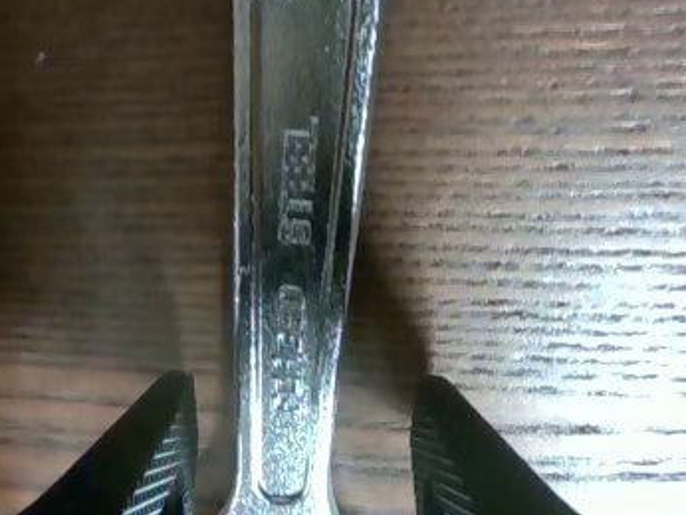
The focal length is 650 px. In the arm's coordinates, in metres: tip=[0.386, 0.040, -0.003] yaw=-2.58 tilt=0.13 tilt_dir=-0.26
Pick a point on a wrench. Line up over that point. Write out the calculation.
Wrench: pixel (306, 115)
Where the gripper would land: (302, 393)
Gap right in the picture ≈ 0.001 m
Gap up in the picture ≈ 0.044 m
Picture right, in the arm's axes = (cos(yaw), sin(yaw)) = (cos(-2.58), sin(-2.58)) = (-0.846, -0.533)
Picture up, in the arm's axes = (-sin(yaw), cos(yaw)) = (0.533, -0.846)
Move = gap right · picture right + gap up · picture up = 0.001 · (-0.846, -0.533) + 0.044 · (0.533, -0.846) = (0.023, -0.038) m
New position = tip + move = (0.386, 0.040) + (0.023, -0.038) = (0.409, 0.002) m
Distance to move = √(0.023² + (-0.038)²) = 0.044 m
Lined up before moving (within 0.02 m)? 0.044 ≥ 0.02, so no
